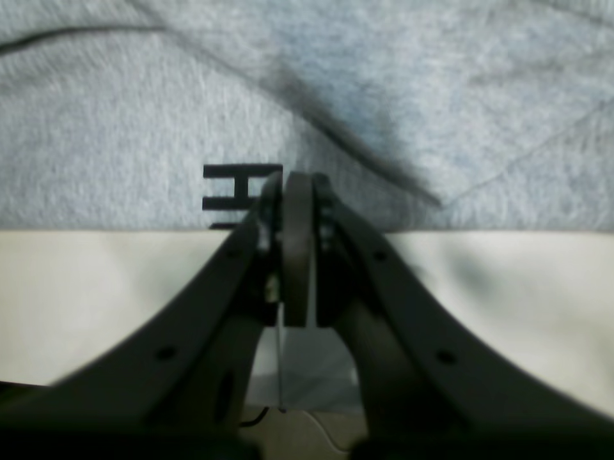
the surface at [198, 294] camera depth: 7.1cm
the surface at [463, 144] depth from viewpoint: 12.3cm
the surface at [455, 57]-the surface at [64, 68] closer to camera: the surface at [455, 57]
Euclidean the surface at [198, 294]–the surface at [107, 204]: 10.7cm
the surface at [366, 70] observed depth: 12.2cm
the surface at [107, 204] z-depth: 15.2cm
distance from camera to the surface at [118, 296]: 16.2cm
